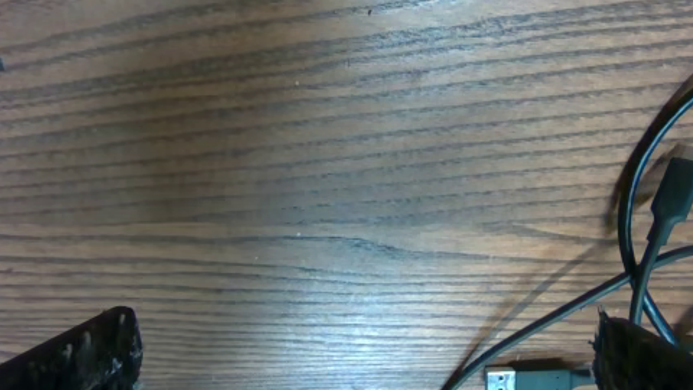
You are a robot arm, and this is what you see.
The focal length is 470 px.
How far back from the lens is point (x=640, y=227)? (in mm)
Answer: 189
What is the distance between the camera and point (x=609, y=311)? (in mm)
Answer: 205
Point (x=648, y=218) is further than point (x=637, y=12) by how much? (in mm)
Answer: 32
Depth estimate for point (x=539, y=259), please. (in mm)
Answer: 193
Point (x=58, y=55) — depth? (in mm)
Answer: 159
Can you tell how far point (x=592, y=49) is from the camera? (in mm)
Answer: 161
In the actual world, point (x=592, y=49) is how far from point (x=640, y=227)? (in mm)
Answer: 80
